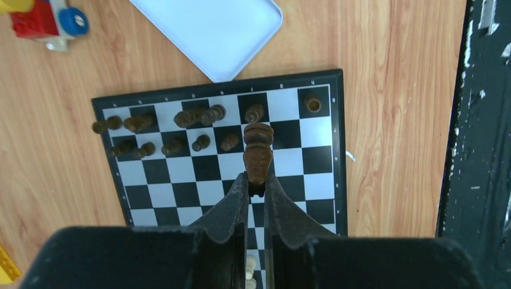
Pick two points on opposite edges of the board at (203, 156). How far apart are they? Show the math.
Actual size ~ 27.8 cm
Edge pixels: (108, 160), (344, 152)
Size in pixels = sqrt((344 - 108)**2 + (160 - 152)**2) = 236 px
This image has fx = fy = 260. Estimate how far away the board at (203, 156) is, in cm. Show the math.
Distance from the camera = focal length * actual size / size in pixels = 260 * 27.8 / 236 = 30.6 cm
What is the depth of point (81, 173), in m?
0.344
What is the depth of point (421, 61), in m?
0.263
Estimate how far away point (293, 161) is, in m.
0.289
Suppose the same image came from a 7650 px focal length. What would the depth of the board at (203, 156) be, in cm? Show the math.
Distance from the camera = focal length * actual size / size in pixels = 7650 * 27.8 / 236 = 901.1 cm
